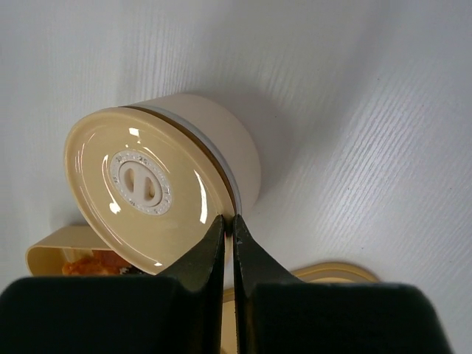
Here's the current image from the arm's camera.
### Is 0.02 metres more than the distance from the fingertips to the lid at pixel [150, 192]?
no

